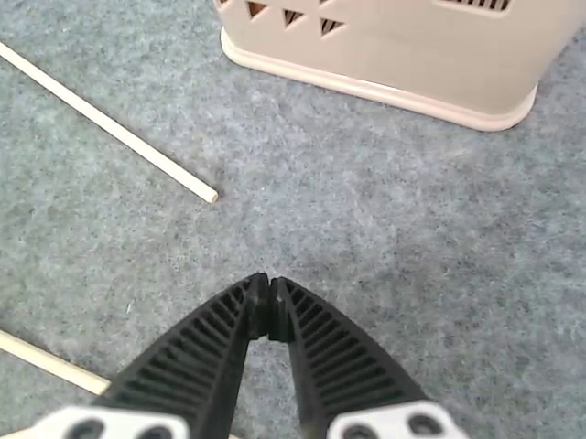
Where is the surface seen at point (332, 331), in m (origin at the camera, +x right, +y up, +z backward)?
(0.007, -0.027, -0.100)

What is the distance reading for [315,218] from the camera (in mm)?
170

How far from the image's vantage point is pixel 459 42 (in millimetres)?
144

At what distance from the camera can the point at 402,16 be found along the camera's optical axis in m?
0.142

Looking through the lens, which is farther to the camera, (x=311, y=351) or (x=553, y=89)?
(x=553, y=89)

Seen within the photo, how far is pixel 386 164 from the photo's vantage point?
175 millimetres

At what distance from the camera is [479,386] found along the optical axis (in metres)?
0.144

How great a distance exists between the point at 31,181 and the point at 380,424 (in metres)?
0.188

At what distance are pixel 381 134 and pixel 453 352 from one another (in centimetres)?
9.2

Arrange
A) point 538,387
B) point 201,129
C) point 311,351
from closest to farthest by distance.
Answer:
point 311,351
point 538,387
point 201,129

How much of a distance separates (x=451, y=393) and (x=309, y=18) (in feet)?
0.483

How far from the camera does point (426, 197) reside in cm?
16.9

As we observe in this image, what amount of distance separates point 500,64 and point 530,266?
0.075 metres

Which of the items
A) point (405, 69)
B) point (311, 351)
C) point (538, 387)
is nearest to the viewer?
point (311, 351)

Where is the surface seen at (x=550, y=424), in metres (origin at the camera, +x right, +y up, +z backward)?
(0.083, -0.068, -0.138)

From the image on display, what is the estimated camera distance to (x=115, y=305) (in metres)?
0.165

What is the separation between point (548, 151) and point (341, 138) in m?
0.085

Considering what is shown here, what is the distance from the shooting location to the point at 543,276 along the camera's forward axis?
6.06 inches

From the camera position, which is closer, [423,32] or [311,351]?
[311,351]

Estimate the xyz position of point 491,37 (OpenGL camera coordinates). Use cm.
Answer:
(6.2, 6.0, -13.7)

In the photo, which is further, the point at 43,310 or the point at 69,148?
the point at 69,148

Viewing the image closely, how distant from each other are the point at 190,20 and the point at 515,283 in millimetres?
194

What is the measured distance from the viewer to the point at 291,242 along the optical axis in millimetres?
167
